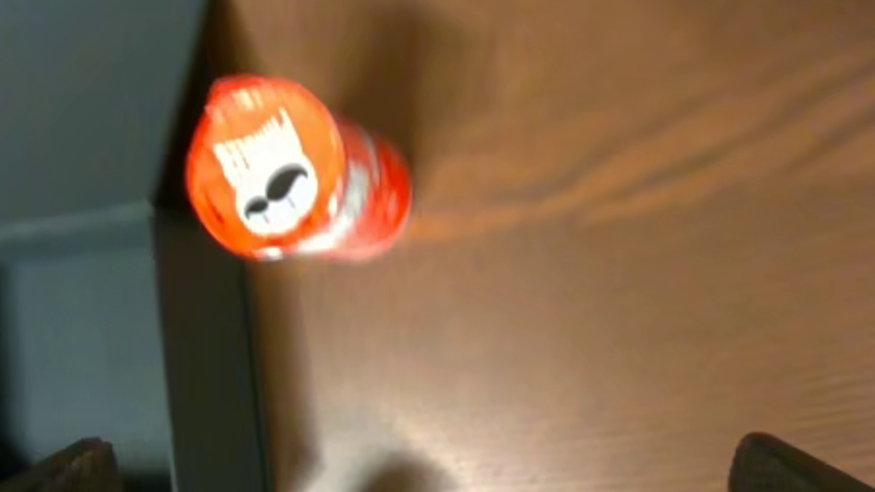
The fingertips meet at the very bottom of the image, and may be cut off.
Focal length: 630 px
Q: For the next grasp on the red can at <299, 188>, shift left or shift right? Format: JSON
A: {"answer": "left"}
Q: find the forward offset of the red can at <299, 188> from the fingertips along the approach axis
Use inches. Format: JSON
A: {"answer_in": 6.7}
